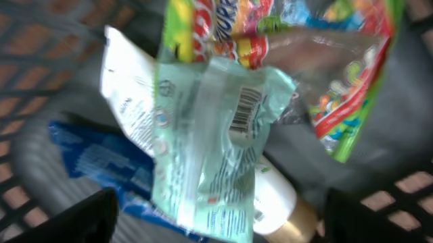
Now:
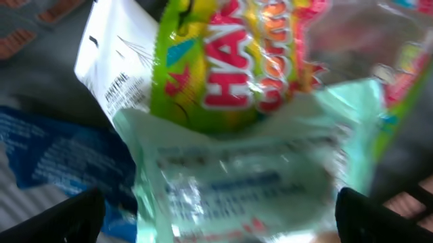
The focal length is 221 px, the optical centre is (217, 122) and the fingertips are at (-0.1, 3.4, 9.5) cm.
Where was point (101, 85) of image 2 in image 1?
[115, 105]
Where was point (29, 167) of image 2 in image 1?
[71, 164]
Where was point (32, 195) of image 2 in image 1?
[79, 183]
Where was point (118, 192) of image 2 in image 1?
[130, 182]
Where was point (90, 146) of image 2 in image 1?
[112, 149]
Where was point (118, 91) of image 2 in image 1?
[126, 109]
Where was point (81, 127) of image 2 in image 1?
[106, 134]
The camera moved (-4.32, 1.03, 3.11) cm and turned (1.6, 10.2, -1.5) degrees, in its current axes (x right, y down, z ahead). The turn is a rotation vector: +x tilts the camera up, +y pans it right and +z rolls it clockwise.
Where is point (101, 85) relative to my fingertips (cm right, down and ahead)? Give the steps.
Match in image 1: (115, 105)
Lens distortion: small
Without the rotation = (115, 105) rotated by (-1.6, -10.2, 1.5) degrees = (63, 106)
Disparity in x = 63 - 101 = -38 px
Pixels from centre = 63 - 217 = -154 px
Depth = (focal length · move right - pixels from centre · move ahead) / disparity = (221 · (-4.32) - (-154) · 3.11) / (-38) = (-954.72 - (-478.94)) / (-38) = -475.78 / (-38) = 12.5 cm
Right of the camera = (x - centre x) · depth / focal length = (101 - 217) · 12.5 / 221 = -6.6 cm
Down from the camera = (y - centre y) · depth / focal length = (85 - 122) · 12.5 / 221 = -2.1 cm
From the fingertips = (right, down, depth) - fingertips = (-6.6, -2.1, 12.5) - (-0.1, 3.4, 9.5) = (-6.5, -5.5, 3.0) cm
Between the fingers? no
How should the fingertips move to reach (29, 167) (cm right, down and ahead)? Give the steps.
Match in image 1: (71, 164)
Lens distortion: small
Without the rotation = (71, 164) rotated by (-1.6, -10.2, 1.5) degrees = (4, 172)
Disparity in x = 4 - 29 = -25 px
Pixels from centre = 4 - 217 = -213 px
Depth = (focal length · move right - pixels from centre · move ahead) / disparity = (221 · (-4.32) - (-213) · 3.11) / (-25) = (-954.72 - (-662.43)) / (-25) = -292.29 / (-25) = 11.7 cm
Right of the camera = (x - centre x) · depth / focal length = (29 - 217) · 11.7 / 221 = -10.0 cm
Down from the camera = (y - centre y) · depth / focal length = (167 - 122) · 11.7 / 221 = 2.4 cm
From the fingertips = (right, down, depth) - fingertips = (-10.0, 2.4, 11.7) - (-0.1, 3.4, 9.5) = (-9.9, -1.0, 2.2) cm
Between the fingers? no
